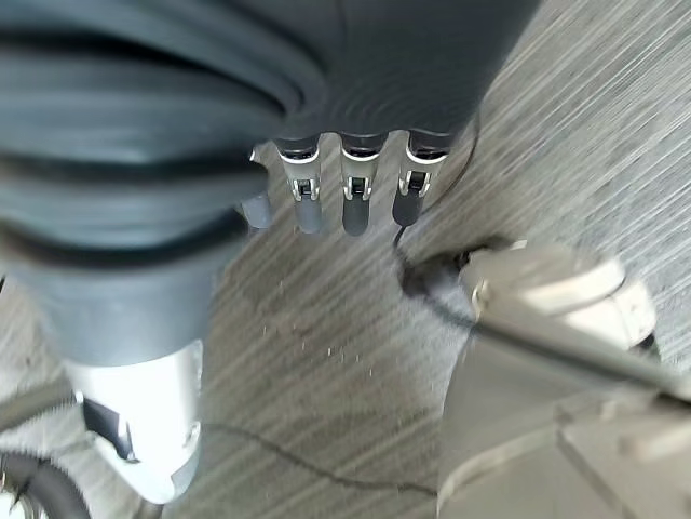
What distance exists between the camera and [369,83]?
2.79 inches

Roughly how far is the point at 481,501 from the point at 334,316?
492 mm

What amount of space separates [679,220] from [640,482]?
55.3 centimetres

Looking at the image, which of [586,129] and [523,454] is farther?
[586,129]

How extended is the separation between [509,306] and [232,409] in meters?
0.64

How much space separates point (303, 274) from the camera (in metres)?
0.64

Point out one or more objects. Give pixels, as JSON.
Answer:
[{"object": "striped floor", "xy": [584, 108]}]

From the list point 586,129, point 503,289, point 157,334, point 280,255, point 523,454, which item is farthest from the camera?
point 280,255

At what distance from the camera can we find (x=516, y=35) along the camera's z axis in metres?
0.07

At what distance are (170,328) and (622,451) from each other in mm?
170

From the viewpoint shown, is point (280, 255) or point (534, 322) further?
point (280, 255)

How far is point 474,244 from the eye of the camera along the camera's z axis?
55.5 centimetres

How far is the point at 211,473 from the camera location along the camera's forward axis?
795 millimetres

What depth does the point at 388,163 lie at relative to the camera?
1.850ft

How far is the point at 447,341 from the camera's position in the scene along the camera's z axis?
60.0 centimetres

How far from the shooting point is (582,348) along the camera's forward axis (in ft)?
0.64

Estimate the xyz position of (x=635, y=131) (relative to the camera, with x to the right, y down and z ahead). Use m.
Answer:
(0.433, -0.207, 0.470)

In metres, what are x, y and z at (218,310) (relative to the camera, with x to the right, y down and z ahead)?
(-0.226, 0.068, 0.699)
